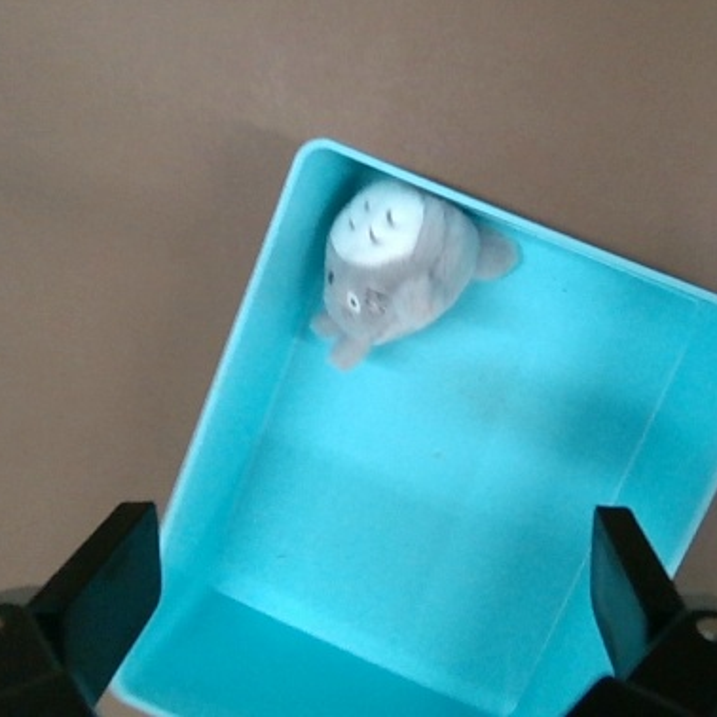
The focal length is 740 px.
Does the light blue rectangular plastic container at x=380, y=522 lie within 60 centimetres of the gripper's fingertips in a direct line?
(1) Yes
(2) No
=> (1)
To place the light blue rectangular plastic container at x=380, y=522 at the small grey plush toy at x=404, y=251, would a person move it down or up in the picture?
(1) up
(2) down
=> (1)
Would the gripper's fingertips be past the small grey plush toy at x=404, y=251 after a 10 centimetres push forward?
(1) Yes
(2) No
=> (2)
